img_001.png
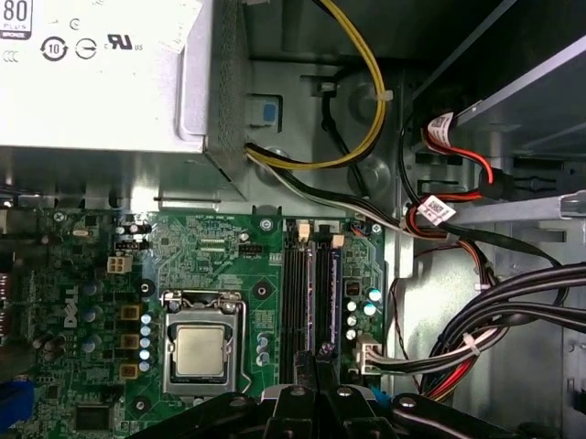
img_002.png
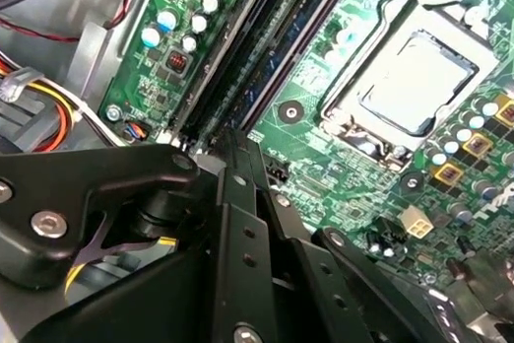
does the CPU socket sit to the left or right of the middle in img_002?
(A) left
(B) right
B
